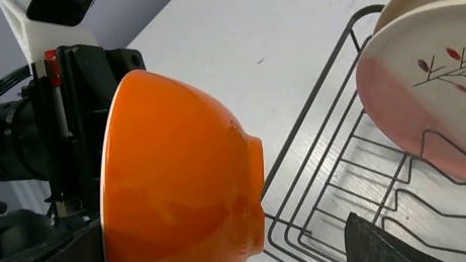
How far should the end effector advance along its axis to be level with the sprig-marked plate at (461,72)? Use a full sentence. Ignoring sideways offset, the sprig-marked plate at (461,72) is ahead of the fingertips along the approach axis by 16.4 cm.
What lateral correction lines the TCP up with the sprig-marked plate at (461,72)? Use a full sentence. Measured sideways from the fingers, the position of the sprig-marked plate at (461,72) is 16.4 cm to the right.
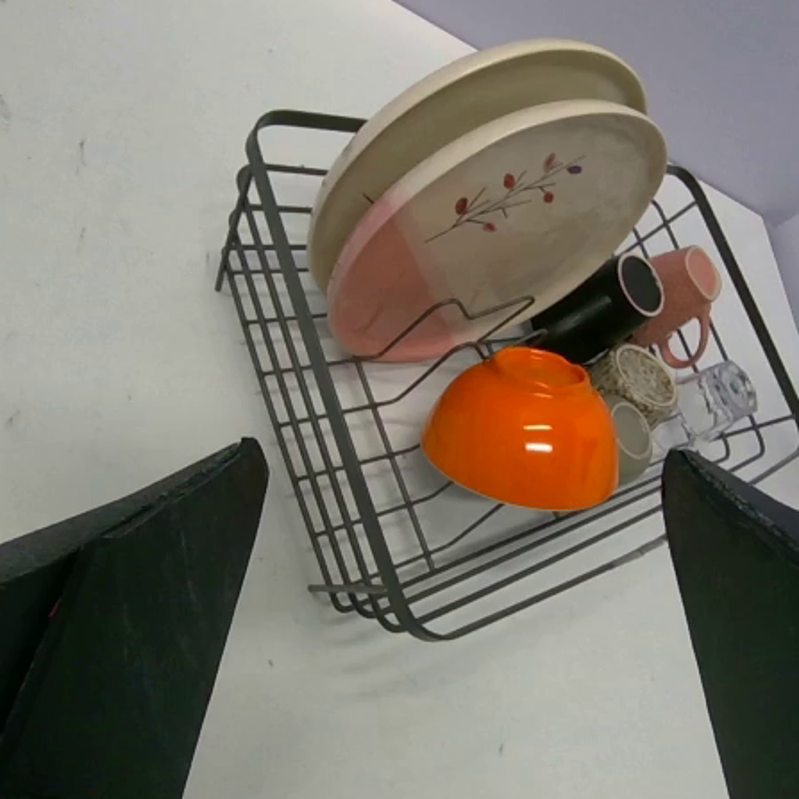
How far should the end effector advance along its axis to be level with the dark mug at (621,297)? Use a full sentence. Ignoring sideways offset, the dark mug at (621,297) is ahead of the fingertips along the approach axis by 26.7 cm.
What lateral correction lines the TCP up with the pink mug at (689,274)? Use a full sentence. Measured sideways from the fingers, the position of the pink mug at (689,274) is 15.2 cm to the right.
